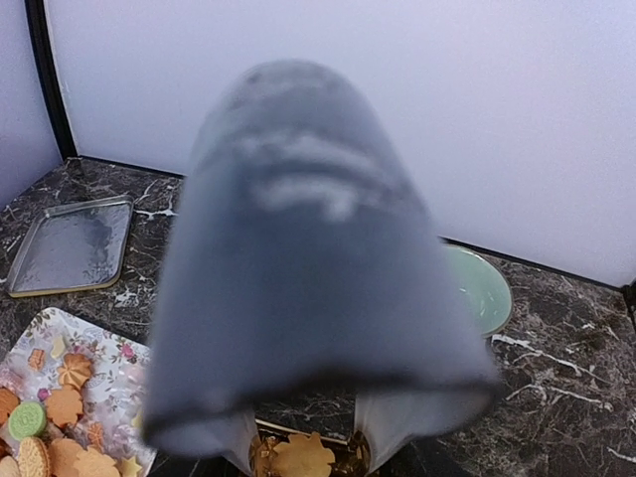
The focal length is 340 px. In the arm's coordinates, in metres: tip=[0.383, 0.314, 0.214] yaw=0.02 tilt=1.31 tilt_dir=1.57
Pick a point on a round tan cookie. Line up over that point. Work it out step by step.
Round tan cookie: at (63, 449)
Spot straight below the gripper: below the image
Offset right in the image ≈ -0.194 m
Offset up in the image ≈ -0.004 m
Image right, in the arm's axes = (cos(yaw), sin(yaw)) = (cos(0.02), sin(0.02)) = (1.000, 0.020)
Image up, in the arm's axes = (-sin(yaw), cos(yaw)) = (-0.020, 1.000)
Move = offset right * image right + offset up * image up = -0.194 * (1.000, 0.020) + (-0.004) * (-0.020, 1.000) = (-0.194, -0.008) m
Goal = tip + move = (0.383, 0.314) + (-0.194, -0.008) = (0.189, 0.306) m
Length of the move = sqrt((-0.194)^2 + (-0.008)^2) = 0.194 m
Lined up before moving (within 0.02 m)? 0.194 >= 0.02, so no
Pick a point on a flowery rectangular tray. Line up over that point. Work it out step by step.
Flowery rectangular tray: at (113, 393)
Spot straight below the gripper: below the image
Offset right in the image ≈ -0.170 m
Offset up in the image ≈ 0.066 m
Image right, in the arm's axes = (cos(yaw), sin(yaw)) = (cos(0.02), sin(0.02)) = (1.000, 0.020)
Image up, in the arm's axes = (-sin(yaw), cos(yaw)) = (-0.020, 1.000)
Move = offset right * image right + offset up * image up = -0.170 * (1.000, 0.020) + 0.066 * (-0.020, 1.000) = (-0.171, 0.063) m
Goal = tip + move = (0.383, 0.314) + (-0.171, 0.063) = (0.212, 0.377) m
Length of the move = sqrt((-0.171)^2 + 0.063^2) = 0.182 m
Lined up before moving (within 0.02 m)? 0.182 >= 0.02, so no
